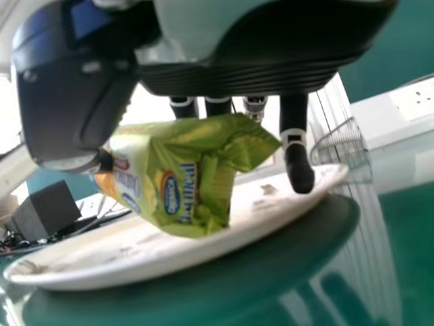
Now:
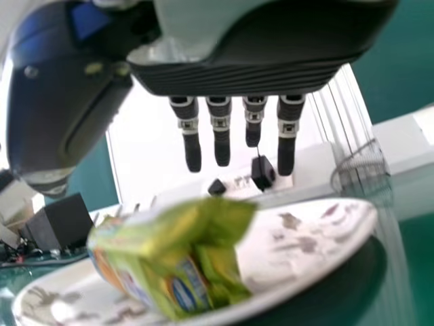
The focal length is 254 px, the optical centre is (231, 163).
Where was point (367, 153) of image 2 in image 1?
[345, 131]
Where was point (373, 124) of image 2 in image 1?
[351, 103]
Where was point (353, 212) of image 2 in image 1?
[328, 173]
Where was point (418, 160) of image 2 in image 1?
[395, 136]
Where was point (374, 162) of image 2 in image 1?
[352, 139]
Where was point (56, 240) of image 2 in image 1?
[43, 228]
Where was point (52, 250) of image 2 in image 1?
[39, 240]
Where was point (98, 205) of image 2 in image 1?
[82, 194]
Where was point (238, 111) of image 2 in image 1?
hidden
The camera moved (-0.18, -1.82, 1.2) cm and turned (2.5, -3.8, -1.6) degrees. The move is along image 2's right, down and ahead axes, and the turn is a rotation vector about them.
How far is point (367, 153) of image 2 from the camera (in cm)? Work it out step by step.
In image 1: (345, 131)
Lens distortion: too large to triangulate
Estimated depth ~ 47.4 cm
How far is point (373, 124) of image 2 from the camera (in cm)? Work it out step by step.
In image 1: (351, 103)
Lens distortion: too large to triangulate
Estimated depth ~ 49.1 cm
